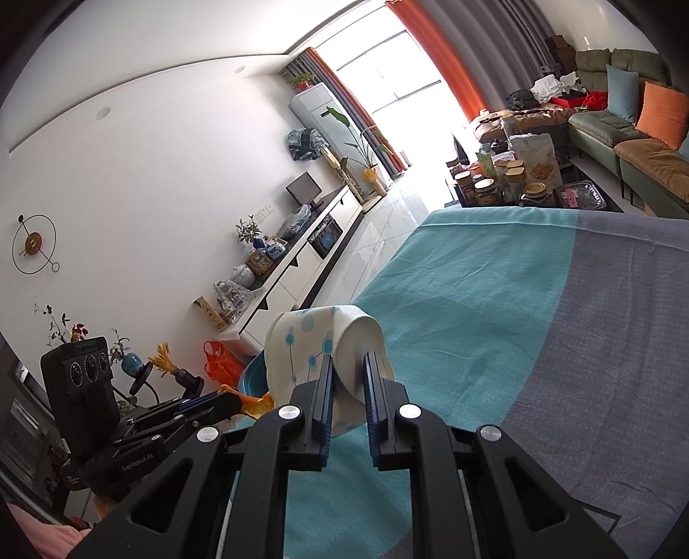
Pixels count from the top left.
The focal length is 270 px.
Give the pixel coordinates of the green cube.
Not in frame
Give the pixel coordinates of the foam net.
Not found
